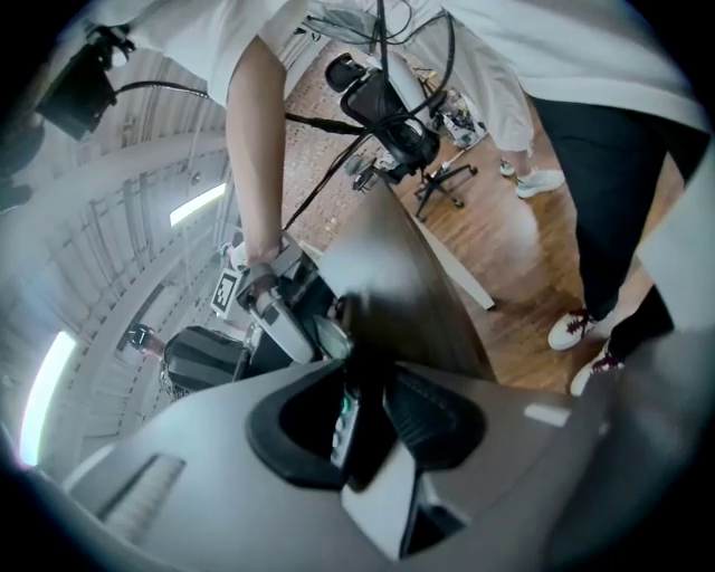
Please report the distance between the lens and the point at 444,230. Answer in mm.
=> 1246 millimetres.
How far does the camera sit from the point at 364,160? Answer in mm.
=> 2669 millimetres.
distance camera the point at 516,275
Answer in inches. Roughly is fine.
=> 27 inches.
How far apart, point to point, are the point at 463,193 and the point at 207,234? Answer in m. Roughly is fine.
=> 4.66 metres.
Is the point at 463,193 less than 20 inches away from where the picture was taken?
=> No.
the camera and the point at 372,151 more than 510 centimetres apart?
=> No.
